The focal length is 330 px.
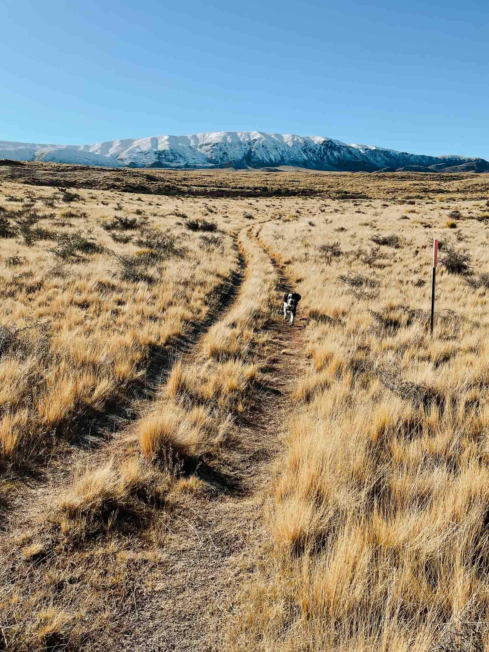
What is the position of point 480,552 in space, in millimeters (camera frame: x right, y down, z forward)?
(1702, 1636, 2398)

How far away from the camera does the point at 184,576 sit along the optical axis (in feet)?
7.75

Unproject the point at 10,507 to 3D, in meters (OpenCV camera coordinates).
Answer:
(-1.98, 1.53, 2.81)

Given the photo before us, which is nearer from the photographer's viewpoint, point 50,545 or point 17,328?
point 50,545

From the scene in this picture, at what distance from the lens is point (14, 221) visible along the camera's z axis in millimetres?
19500

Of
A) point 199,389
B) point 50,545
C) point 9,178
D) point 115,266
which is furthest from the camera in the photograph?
point 9,178

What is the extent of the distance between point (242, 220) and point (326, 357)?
29.3 meters

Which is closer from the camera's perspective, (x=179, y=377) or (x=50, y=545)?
(x=50, y=545)

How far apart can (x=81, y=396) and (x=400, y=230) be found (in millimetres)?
27128

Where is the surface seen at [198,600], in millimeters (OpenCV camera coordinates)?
(-308, 1819, 2201)

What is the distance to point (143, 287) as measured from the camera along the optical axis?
10.0 metres

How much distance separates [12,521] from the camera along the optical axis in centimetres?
267

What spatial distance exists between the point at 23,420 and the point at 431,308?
26.2 feet

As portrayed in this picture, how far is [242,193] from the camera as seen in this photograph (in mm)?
72188

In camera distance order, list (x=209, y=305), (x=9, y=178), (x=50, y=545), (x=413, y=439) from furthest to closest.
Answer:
(x=9, y=178), (x=209, y=305), (x=413, y=439), (x=50, y=545)

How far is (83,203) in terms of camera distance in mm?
34031

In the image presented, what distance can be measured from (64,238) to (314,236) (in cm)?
1537

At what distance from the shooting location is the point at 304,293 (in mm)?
11578

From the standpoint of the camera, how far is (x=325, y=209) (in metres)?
44.2

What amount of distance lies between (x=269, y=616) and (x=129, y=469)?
1.76m

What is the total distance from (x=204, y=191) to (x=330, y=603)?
73756 mm

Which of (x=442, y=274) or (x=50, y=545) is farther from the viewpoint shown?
(x=442, y=274)

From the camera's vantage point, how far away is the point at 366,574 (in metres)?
2.19
